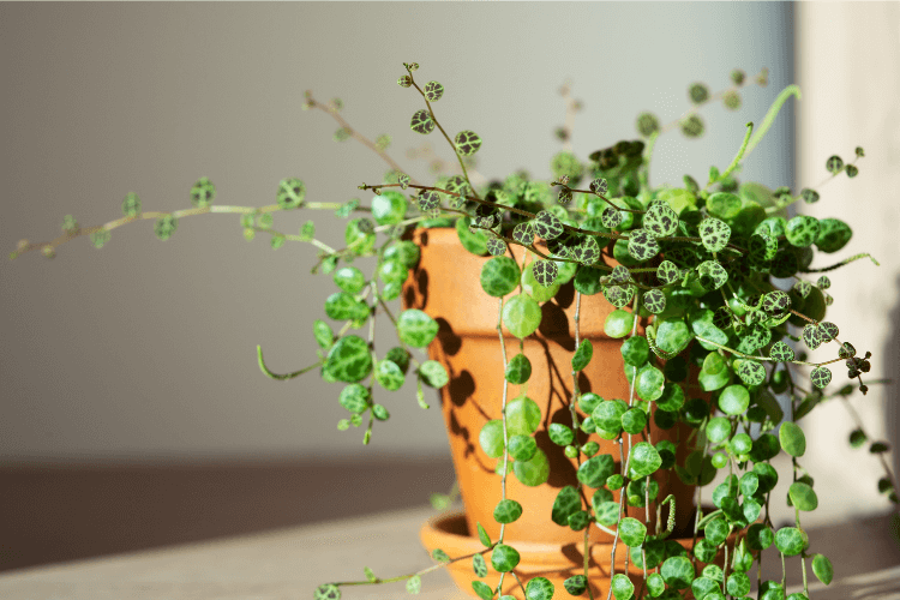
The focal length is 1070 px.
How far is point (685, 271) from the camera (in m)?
0.24
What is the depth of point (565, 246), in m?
0.24
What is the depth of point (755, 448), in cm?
25.4
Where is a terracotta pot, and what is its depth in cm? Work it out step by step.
Pixel: (547, 388)
Edge pixels: (425, 229), (609, 539)
Size in the image = √((609 - 425)² + (539 - 229)²) = 360 px
Actual size ≈ 9.3 cm
Depth = focal length · actual size / size in the image = 1070 · 9.3 / 360 = 27.6 cm
